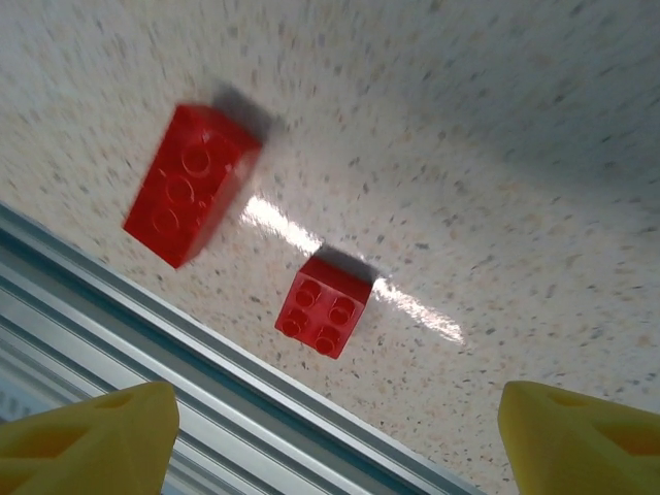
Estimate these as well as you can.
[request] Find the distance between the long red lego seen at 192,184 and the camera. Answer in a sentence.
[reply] In camera coordinates, the long red lego seen at 192,184 has a depth of 16.4 cm.
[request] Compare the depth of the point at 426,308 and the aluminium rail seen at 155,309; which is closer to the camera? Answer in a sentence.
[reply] Of the point at 426,308 and the aluminium rail seen at 155,309, the one in front from the camera's view is the point at 426,308.
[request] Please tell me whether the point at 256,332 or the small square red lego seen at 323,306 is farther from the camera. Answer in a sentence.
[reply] Looking at the point at 256,332 and the small square red lego seen at 323,306, the one further back is the point at 256,332.
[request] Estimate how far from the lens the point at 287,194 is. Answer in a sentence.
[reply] The camera sees the point at 287,194 at a depth of 17.8 cm.
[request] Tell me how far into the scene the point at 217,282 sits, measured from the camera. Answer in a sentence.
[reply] The photo places the point at 217,282 at a depth of 20.3 cm.
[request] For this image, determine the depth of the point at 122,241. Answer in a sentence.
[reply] Measured from the camera, the point at 122,241 is 20.9 cm away.
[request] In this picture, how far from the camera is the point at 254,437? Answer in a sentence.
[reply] In this image, the depth of the point at 254,437 is roughly 23.5 cm.
